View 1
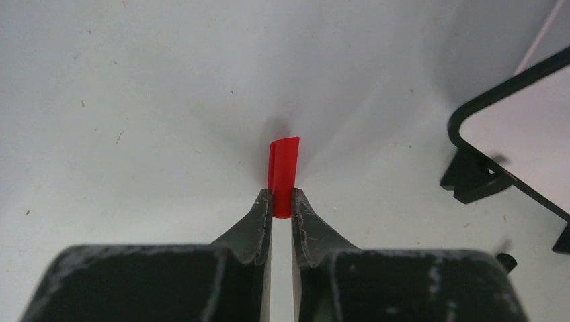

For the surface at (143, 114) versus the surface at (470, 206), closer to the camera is the surface at (143, 114).
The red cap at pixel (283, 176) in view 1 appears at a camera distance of 14.5 centimeters.
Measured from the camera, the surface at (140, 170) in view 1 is 13.7 centimeters away.
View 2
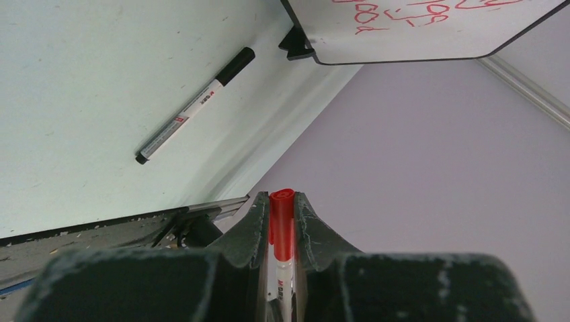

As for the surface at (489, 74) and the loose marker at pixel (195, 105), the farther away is the surface at (489, 74).
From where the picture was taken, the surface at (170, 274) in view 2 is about 3.3 centimeters away.
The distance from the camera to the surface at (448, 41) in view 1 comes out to 16.9 centimeters.
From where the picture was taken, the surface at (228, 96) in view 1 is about 14.1 centimeters away.
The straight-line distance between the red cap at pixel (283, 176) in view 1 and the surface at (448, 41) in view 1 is 12.6 centimeters.
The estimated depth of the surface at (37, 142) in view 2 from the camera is 16.4 centimeters.
